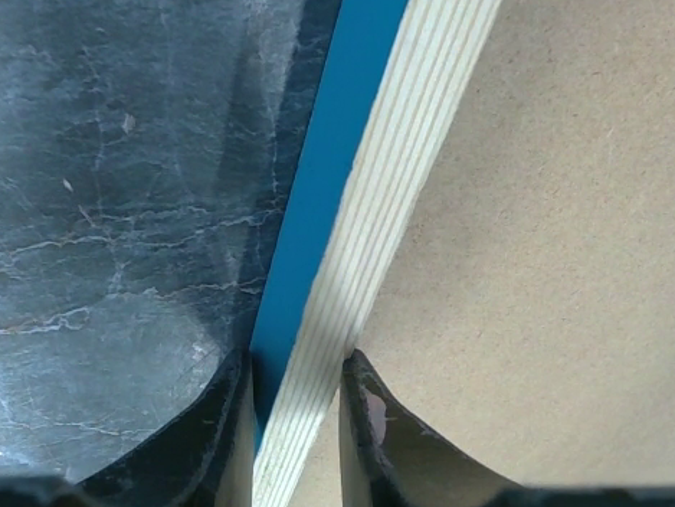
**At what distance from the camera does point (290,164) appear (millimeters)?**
Looks like 120 millimeters.

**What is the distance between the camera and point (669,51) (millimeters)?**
Roughly 133 millimeters.

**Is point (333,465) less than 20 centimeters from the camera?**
Yes

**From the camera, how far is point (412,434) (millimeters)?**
Around 91 millimeters.

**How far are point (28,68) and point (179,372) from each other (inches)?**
roughly 3.1 inches

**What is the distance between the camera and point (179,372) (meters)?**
Maybe 0.147 meters.

